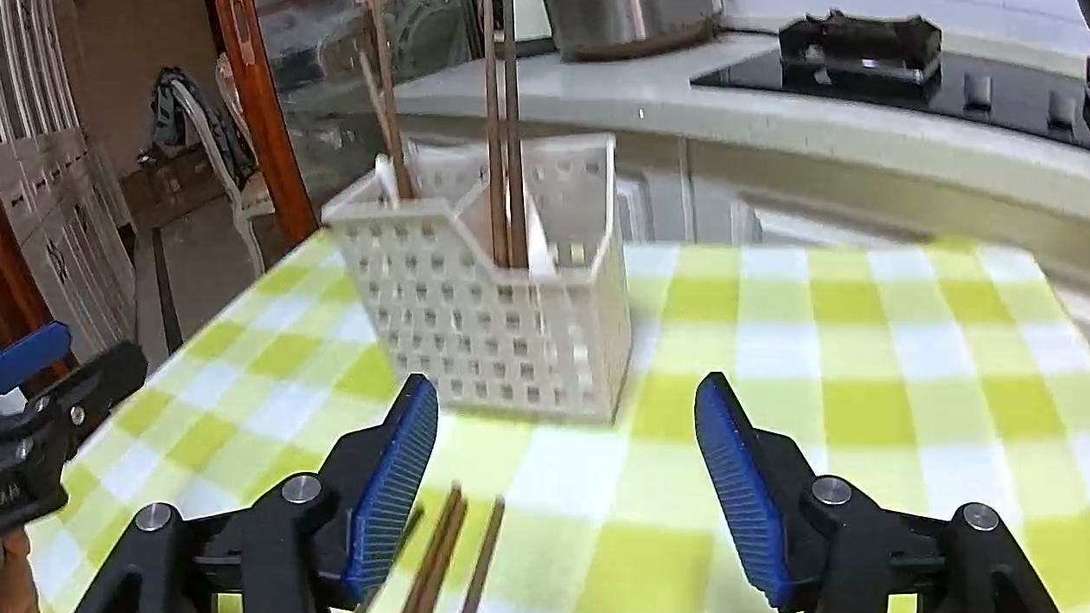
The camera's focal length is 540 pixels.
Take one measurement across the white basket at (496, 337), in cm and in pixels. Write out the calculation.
Real size ~ 16.1 cm
Edges: (466, 146), (487, 407)
Size in pixels = sqrt((487 - 466)**2 + (407 - 146)**2) = 262 px
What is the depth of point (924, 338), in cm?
30.9
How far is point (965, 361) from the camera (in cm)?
27.9
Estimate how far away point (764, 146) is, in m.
0.506
